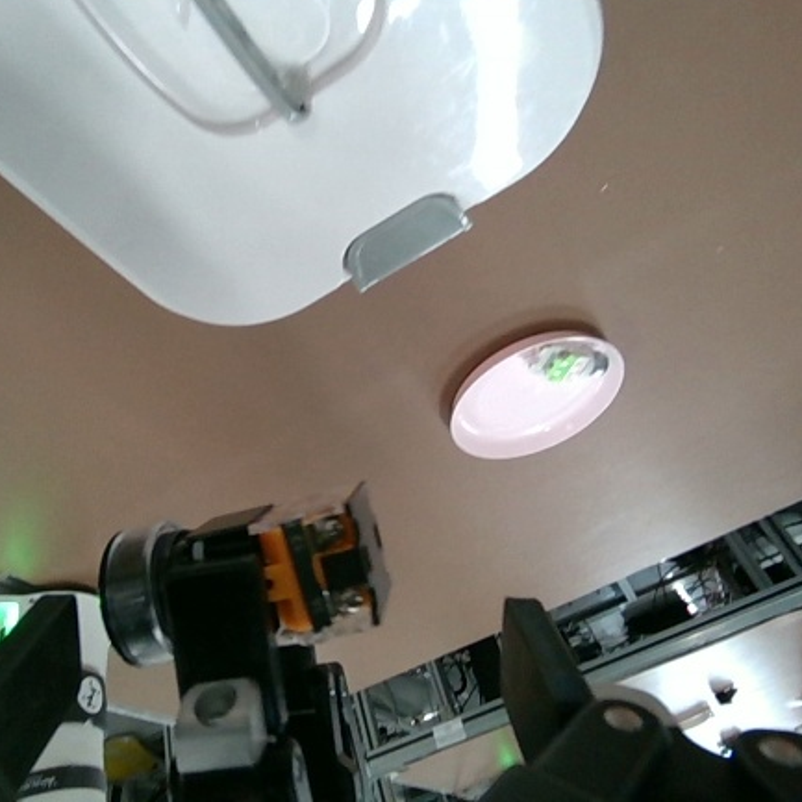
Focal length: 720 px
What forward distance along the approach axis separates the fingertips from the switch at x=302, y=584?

Approximately 2 inches.

